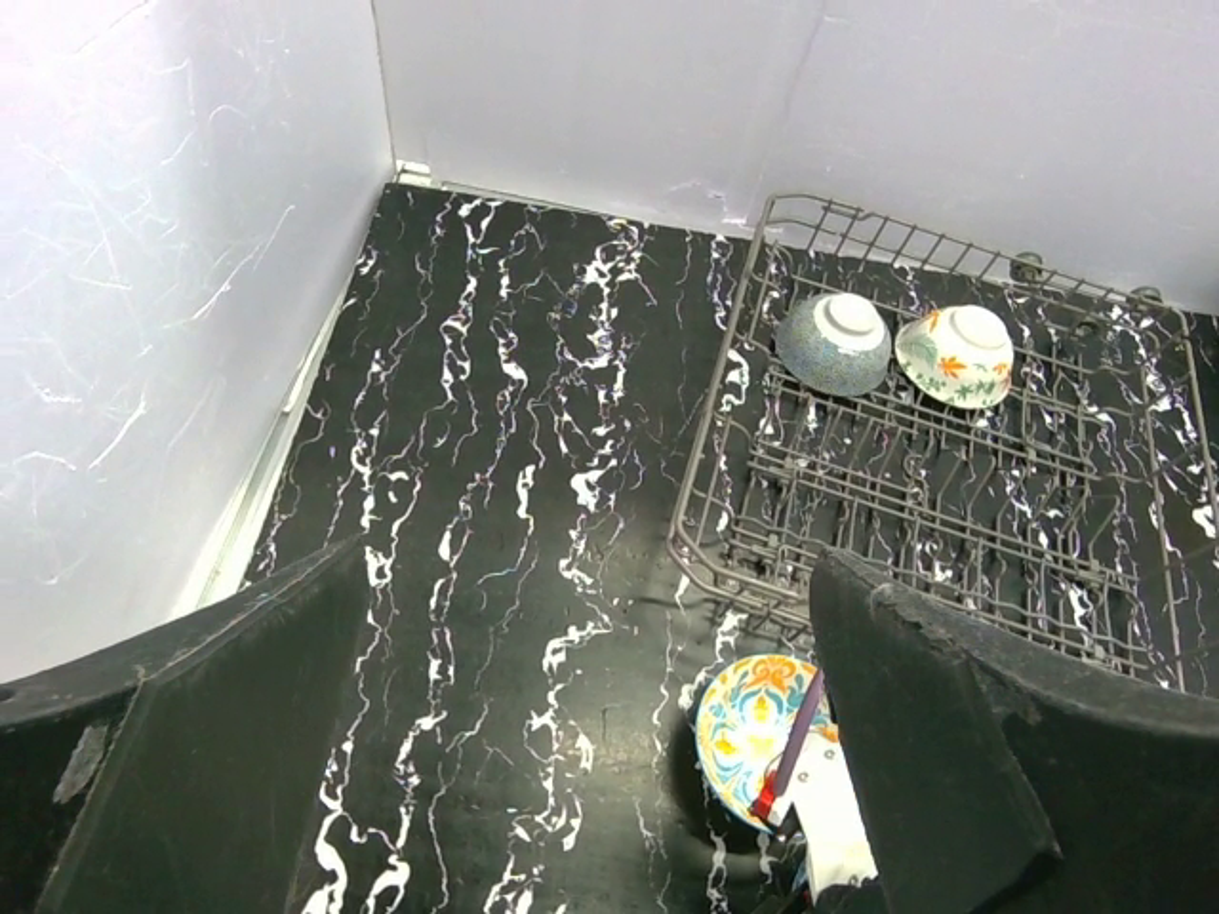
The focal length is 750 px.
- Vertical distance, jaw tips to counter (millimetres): 433
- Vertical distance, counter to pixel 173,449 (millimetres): 82
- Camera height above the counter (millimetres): 571
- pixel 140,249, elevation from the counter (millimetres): 219
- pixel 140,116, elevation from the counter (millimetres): 278
